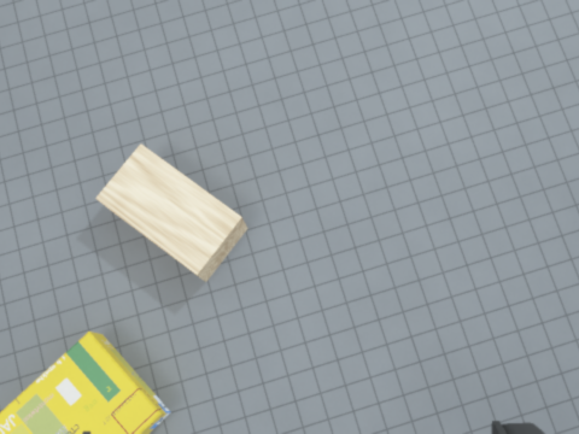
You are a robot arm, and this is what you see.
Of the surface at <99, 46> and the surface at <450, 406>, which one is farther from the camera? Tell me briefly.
The surface at <99, 46> is more distant.

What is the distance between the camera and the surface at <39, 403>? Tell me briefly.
Approximately 31.4 centimetres.

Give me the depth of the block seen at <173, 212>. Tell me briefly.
Its depth is about 32.8 centimetres.

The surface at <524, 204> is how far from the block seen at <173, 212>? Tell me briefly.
That's roughly 16.6 centimetres.

